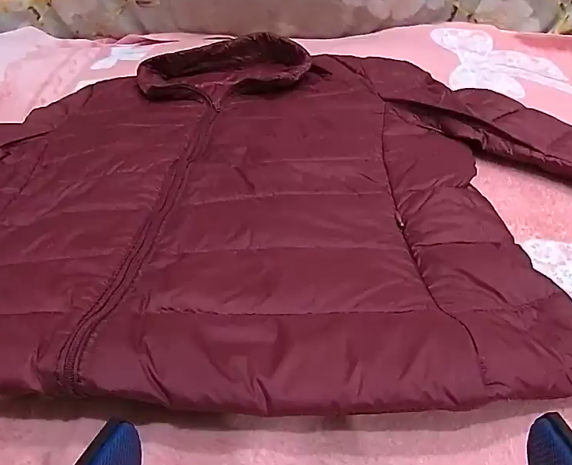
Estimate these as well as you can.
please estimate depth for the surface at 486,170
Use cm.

about 41.2 cm

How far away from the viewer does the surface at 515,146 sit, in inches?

about 15.9 in

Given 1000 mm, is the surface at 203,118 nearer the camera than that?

yes

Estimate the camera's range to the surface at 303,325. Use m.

about 0.236 m

